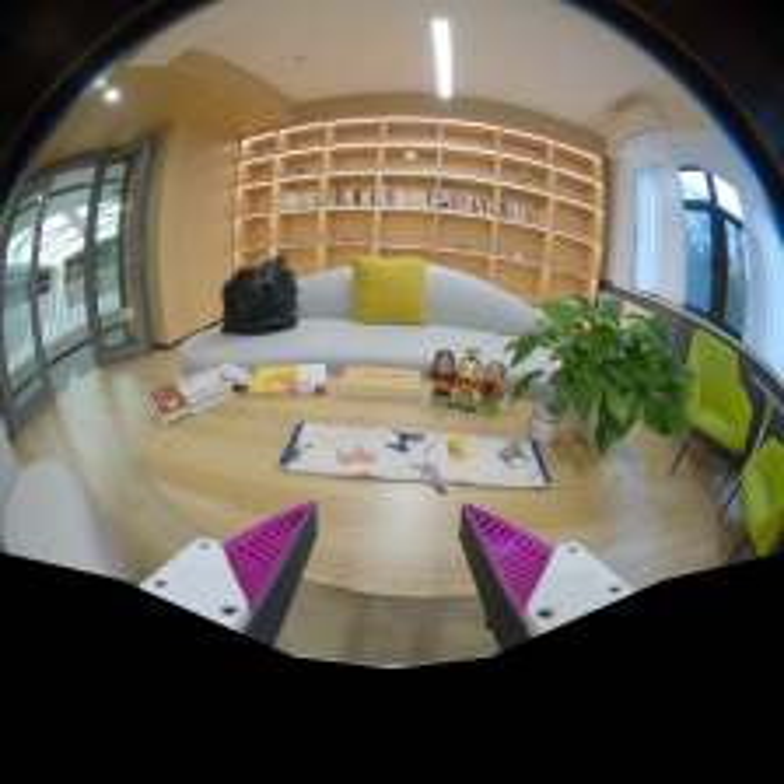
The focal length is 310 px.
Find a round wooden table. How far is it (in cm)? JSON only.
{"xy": [386, 579], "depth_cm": 33.1}
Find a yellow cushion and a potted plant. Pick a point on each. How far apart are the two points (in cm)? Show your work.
Yellow cushion: at (390, 292), depth ≈ 154.3 cm
Potted plant: at (603, 358), depth ≈ 46.5 cm
Gap in the image plane ≈ 60.8 cm
Depth gap = 154.3 − 46.5 = 107.8 cm
Distance = √(gap in the image plane² + depth gap²) = √(60.8² + 107.8²) = 123.8 cm
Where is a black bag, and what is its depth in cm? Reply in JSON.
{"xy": [260, 299], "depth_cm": 122.8}
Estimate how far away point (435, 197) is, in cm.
245.7
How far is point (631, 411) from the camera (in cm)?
40.9
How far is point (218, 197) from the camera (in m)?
2.155
